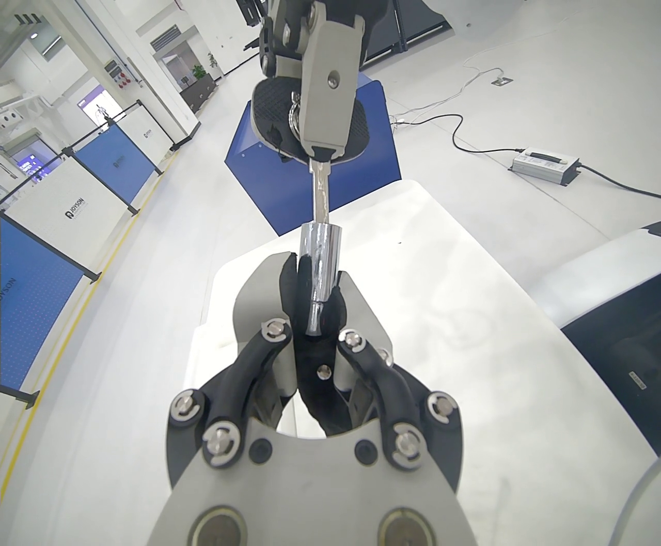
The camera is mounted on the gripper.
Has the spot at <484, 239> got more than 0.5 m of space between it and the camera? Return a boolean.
true

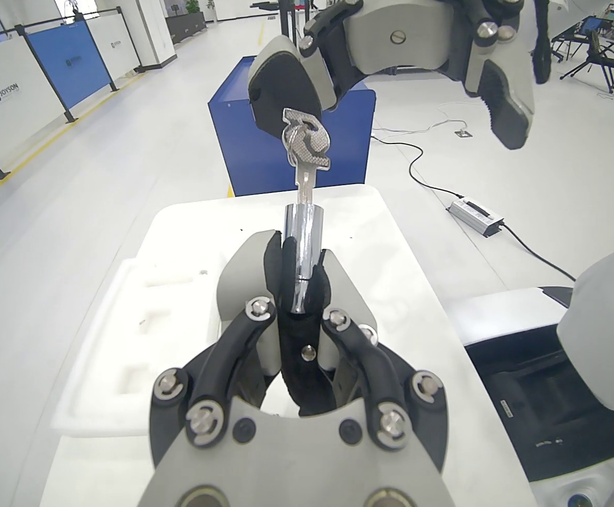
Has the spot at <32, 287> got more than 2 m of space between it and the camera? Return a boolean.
false

